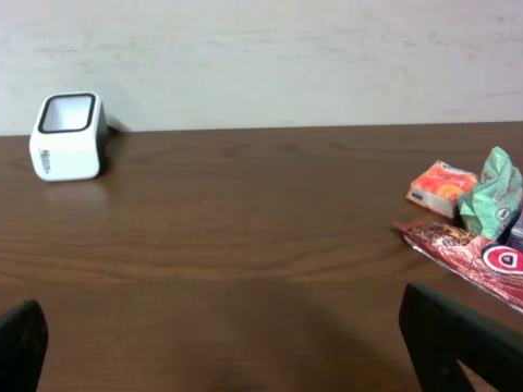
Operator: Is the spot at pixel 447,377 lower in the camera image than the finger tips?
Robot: Yep.
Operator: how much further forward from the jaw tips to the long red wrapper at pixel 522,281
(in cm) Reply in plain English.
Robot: The forward distance from the fingertips along the tool axis to the long red wrapper at pixel 522,281 is 15.9 centimeters.
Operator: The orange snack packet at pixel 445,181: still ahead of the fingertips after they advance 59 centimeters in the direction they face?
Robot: Nope.
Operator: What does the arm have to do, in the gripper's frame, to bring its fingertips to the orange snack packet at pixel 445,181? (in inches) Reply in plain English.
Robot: The fingertips will meet the orange snack packet at pixel 445,181 after a gripper-frame move of 10.1 inches right, 3.1 inches down and 11.5 inches forward.
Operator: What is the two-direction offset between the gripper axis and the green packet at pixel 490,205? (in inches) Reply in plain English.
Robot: To center the green packet at pixel 490,205 on the tool axis, the gripper moves 10.3 inches right and 3.0 inches down.
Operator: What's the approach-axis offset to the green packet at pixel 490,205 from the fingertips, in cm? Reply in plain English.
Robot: For the fingertips to be even with the green packet at pixel 490,205, the arm must advance 22.6 centimeters.
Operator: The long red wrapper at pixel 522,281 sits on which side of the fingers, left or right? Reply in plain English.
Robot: The long red wrapper at pixel 522,281 is positioned to the gripper's right.
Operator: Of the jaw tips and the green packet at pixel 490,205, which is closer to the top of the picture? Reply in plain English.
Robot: The green packet at pixel 490,205 is nearer the top of the picture than the jaw tips.
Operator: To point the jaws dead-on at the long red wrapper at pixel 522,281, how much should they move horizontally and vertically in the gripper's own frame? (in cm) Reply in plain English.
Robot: The alignment correction needed for the long red wrapper at pixel 522,281 in the gripper's frame is 25.0 centimeters right and 11.1 centimeters down.
